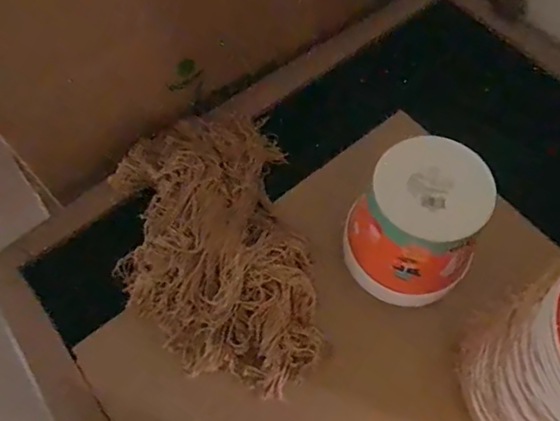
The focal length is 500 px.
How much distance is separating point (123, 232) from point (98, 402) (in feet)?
0.850

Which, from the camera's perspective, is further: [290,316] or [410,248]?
[290,316]

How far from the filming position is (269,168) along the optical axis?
28.98 inches

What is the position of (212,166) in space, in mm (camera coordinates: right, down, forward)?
(-93, -60, 701)

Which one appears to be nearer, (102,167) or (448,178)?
(448,178)

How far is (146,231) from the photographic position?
65.8 centimetres

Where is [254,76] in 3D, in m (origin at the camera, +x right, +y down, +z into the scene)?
(-0.040, -0.209, 0.786)

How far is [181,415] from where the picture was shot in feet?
2.040

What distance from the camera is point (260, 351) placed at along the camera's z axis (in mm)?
610

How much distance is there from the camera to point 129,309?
655 mm

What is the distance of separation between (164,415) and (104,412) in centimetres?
7.5

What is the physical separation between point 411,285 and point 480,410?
0.155 m

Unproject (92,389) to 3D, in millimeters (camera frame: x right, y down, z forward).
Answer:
(-233, 222, 625)

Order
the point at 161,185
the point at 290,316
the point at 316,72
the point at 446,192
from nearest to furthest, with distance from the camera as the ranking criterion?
the point at 446,192 < the point at 290,316 < the point at 161,185 < the point at 316,72

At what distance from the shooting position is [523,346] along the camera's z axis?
45.4 cm

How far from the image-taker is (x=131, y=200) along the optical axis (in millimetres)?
762

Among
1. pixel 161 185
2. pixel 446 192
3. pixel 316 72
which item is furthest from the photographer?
pixel 316 72

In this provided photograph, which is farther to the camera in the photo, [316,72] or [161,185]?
[316,72]

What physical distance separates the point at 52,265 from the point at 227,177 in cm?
29.1

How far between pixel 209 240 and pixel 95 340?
7.67 inches

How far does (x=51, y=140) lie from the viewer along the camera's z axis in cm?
61.1

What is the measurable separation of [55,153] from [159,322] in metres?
0.251

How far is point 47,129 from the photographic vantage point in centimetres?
59.6
